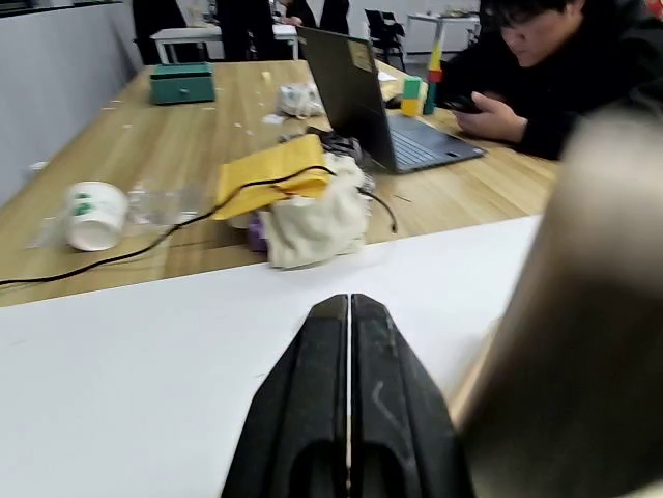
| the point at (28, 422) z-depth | 10 inches |
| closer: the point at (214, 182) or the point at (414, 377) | The point at (414, 377) |
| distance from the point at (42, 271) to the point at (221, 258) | 9 inches |
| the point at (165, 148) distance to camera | 26 inches |
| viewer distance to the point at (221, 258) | 16 inches |
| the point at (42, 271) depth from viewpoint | 15 inches |
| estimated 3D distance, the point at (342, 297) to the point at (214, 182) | 22 inches |
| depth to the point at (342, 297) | 3 inches |
